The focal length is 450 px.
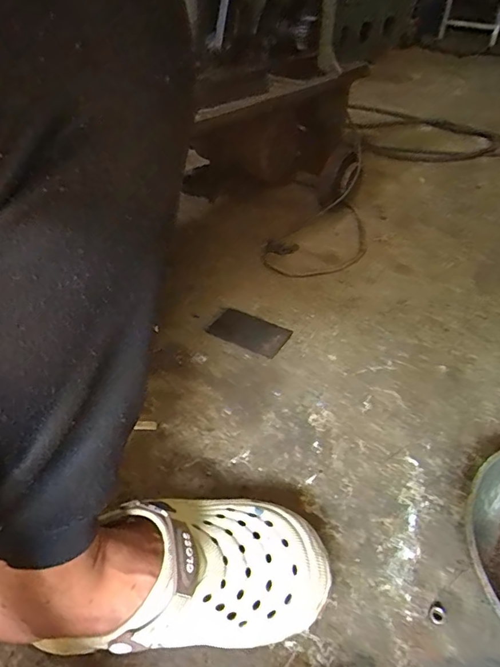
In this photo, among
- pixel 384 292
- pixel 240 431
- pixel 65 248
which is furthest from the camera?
pixel 384 292

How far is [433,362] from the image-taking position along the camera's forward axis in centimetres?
64.0

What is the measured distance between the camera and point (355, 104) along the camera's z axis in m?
1.635

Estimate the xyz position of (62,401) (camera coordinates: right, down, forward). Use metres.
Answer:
(-0.097, 0.035, 0.234)

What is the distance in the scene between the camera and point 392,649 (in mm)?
380

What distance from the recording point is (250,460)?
20.52 inches

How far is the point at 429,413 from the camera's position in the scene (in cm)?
57.4

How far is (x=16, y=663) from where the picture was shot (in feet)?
1.216

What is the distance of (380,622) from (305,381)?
0.951 feet

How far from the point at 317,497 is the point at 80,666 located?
0.257 m

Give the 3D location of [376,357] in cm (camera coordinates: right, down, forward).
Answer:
(18.0, 3.5, 64.9)

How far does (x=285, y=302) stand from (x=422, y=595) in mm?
465

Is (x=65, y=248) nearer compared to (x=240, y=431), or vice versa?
(x=65, y=248)

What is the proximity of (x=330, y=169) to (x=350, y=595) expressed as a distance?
873 millimetres

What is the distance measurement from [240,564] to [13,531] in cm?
18.3

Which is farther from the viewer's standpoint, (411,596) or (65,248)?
(411,596)

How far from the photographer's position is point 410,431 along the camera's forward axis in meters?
0.552

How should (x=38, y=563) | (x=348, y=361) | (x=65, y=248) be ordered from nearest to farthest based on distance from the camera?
(x=65, y=248)
(x=38, y=563)
(x=348, y=361)

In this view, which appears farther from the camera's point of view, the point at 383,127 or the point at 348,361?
the point at 383,127

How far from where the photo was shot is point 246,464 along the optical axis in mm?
517

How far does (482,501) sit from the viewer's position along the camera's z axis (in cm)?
45.8

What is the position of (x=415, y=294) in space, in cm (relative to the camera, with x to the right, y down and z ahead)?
(27.8, -6.6, 76.5)

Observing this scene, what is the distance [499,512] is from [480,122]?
62.60 inches
